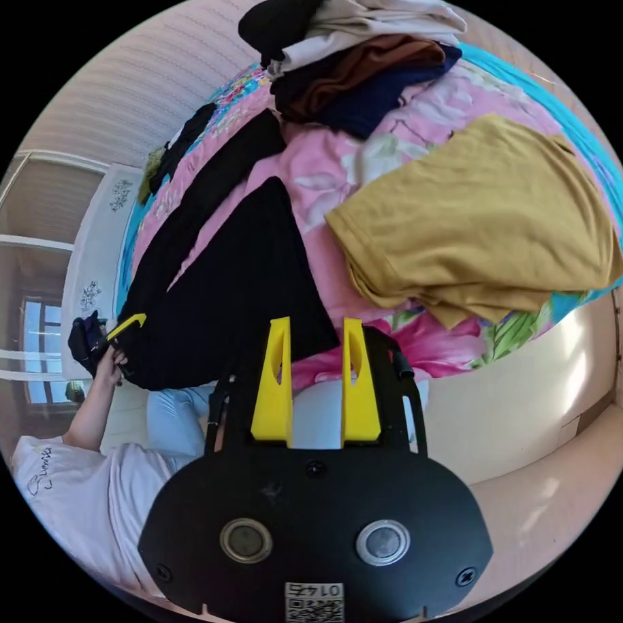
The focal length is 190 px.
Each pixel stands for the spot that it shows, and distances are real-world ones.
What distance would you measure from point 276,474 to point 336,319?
170mm

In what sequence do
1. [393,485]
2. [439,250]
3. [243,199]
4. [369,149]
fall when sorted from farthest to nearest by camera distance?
[243,199], [369,149], [439,250], [393,485]

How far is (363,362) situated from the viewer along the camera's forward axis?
0.083 m

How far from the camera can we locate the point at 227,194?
295mm

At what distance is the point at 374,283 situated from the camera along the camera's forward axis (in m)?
0.146

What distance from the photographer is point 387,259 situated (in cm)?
13.8

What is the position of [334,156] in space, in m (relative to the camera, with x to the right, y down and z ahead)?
(0.029, -0.206, 0.206)

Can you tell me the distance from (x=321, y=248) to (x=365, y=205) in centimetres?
6.5

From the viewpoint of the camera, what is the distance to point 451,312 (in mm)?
145

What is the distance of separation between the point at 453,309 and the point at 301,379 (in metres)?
0.191

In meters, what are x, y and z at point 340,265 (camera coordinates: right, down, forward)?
(0.029, -0.048, 0.193)

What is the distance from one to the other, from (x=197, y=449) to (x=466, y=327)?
66.8 cm

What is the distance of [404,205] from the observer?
0.457 feet

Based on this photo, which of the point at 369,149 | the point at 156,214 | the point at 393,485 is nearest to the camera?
the point at 393,485

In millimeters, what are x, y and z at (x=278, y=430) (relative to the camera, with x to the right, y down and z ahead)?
(-12, 41, 58)

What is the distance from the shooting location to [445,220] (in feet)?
0.388

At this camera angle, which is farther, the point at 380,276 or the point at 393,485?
the point at 380,276

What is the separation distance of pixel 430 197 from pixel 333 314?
0.486 feet

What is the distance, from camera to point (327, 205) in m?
0.200

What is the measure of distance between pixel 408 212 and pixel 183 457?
2.213ft

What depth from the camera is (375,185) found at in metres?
0.157

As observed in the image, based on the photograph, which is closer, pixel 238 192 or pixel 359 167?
pixel 359 167

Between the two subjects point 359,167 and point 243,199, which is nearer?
point 359,167
